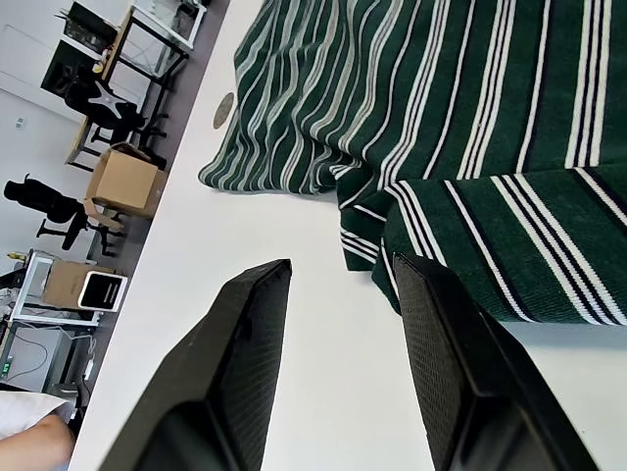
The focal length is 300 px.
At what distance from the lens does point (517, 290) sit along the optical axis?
0.109 m

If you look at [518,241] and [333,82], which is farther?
[333,82]

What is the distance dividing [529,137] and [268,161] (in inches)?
8.82

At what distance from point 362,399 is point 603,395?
10.0cm

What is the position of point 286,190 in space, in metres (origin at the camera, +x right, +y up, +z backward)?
(-0.036, 0.055, -0.266)

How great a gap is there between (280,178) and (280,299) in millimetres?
203

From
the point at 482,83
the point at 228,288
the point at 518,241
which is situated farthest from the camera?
the point at 482,83

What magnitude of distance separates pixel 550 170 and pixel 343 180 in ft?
0.374

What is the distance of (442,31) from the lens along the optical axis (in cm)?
18.2

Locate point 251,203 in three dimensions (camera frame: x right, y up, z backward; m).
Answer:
(-0.079, 0.050, -0.309)

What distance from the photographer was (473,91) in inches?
6.29

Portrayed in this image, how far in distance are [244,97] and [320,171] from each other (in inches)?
8.68

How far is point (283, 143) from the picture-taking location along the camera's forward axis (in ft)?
0.919

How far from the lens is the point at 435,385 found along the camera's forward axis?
0.066 meters

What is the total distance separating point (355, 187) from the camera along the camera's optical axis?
19.4 centimetres

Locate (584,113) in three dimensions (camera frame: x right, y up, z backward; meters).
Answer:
(0.107, 0.058, -0.122)

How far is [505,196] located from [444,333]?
0.092m

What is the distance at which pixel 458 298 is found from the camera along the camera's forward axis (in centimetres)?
6.8

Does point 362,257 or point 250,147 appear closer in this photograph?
point 362,257

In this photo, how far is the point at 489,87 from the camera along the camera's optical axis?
15.4 cm

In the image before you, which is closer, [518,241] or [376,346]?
[518,241]

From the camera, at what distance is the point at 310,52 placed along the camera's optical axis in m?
0.287

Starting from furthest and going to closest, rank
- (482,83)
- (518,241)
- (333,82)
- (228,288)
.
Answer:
(333,82), (482,83), (518,241), (228,288)
